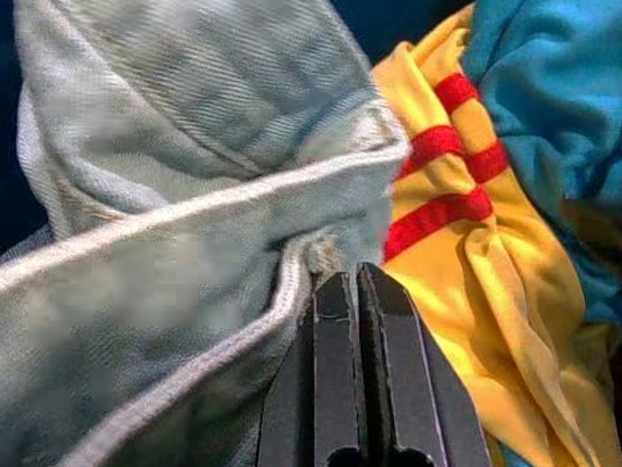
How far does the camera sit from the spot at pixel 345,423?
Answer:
6.9 cm
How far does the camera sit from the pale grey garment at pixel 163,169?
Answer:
9.6 cm
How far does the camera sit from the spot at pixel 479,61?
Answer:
21.1 cm
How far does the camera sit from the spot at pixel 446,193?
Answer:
20.1 cm
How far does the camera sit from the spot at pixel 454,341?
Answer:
18.6 cm
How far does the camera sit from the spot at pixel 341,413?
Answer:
7.1 cm
